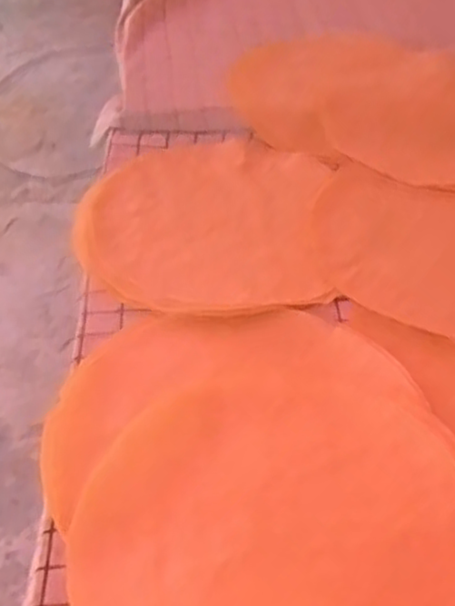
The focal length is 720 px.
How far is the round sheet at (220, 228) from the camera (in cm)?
94.2
